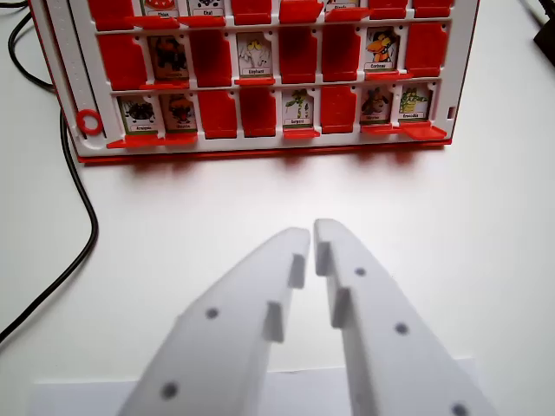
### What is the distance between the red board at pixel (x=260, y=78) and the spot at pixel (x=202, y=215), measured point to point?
Roughly 11.4 cm

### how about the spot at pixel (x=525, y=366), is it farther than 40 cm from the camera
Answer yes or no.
No

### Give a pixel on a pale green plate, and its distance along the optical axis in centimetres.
No pale green plate in this image

